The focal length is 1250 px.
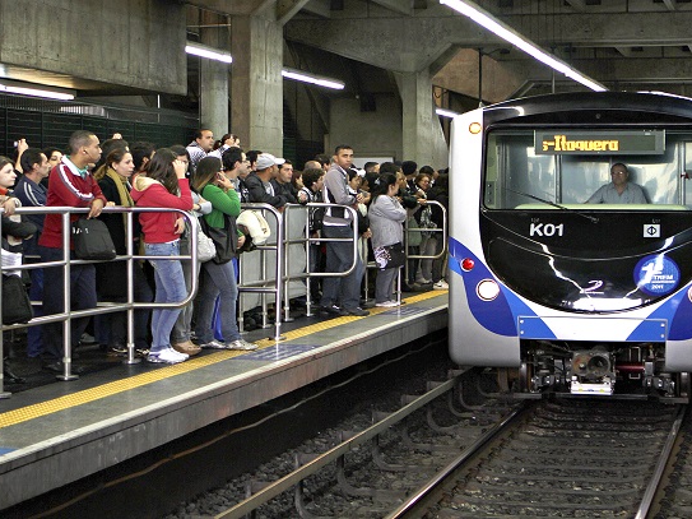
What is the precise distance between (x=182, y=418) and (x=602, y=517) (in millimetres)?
2691

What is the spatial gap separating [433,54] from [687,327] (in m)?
18.0

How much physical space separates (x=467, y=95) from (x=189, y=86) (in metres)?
8.70

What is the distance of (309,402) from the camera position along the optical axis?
35.5 ft

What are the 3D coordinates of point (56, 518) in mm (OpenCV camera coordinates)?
(-1561, 1396, 6770)

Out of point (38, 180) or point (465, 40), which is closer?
point (38, 180)

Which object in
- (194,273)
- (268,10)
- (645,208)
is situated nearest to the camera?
(194,273)

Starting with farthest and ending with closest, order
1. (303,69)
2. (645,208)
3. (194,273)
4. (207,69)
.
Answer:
(303,69), (207,69), (645,208), (194,273)

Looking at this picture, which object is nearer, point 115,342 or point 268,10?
point 115,342

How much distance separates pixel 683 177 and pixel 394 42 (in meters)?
17.8

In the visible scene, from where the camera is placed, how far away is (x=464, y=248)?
1073cm

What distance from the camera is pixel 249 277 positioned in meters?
11.9

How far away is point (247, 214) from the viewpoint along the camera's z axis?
1062 cm

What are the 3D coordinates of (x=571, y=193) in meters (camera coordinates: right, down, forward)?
(1.92, -0.57, 10.69)

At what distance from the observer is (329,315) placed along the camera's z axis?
13032mm

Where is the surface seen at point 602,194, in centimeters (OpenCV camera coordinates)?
(217, -55, 1060)

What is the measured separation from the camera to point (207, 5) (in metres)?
20.0

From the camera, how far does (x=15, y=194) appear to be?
974 cm

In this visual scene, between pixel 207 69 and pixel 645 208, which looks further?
pixel 207 69

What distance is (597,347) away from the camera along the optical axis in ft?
34.1

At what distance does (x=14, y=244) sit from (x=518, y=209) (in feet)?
14.4

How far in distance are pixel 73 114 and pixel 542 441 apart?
1212 cm

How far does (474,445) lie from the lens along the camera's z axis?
9513mm
